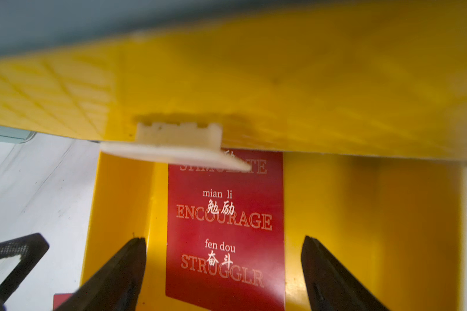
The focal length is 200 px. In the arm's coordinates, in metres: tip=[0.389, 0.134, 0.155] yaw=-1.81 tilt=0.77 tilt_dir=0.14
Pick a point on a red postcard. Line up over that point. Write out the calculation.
Red postcard: at (223, 221)
Spot straight below the gripper: (251, 226)
Offset right in the picture ≈ -0.022 m
Offset up in the picture ≈ 0.002 m
Picture right, in the arm's axes = (cos(yaw), sin(yaw)) = (cos(-1.81), sin(-1.81)) = (-0.237, -0.972)
Picture up, in the arm's axes = (-sin(yaw), cos(yaw)) = (0.972, -0.237)
Move = offset right × picture right + offset up × picture up = -0.022 × (-0.237, -0.972) + 0.002 × (0.972, -0.237) = (0.007, 0.021) m
Goal = tip + move = (0.389, 0.134) + (0.007, 0.021) = (0.396, 0.155) m
Distance to move = √(0.007² + 0.021²) = 0.022 m
Lined up before moving (within 0.02 m)? 0.022 ≥ 0.02, so no
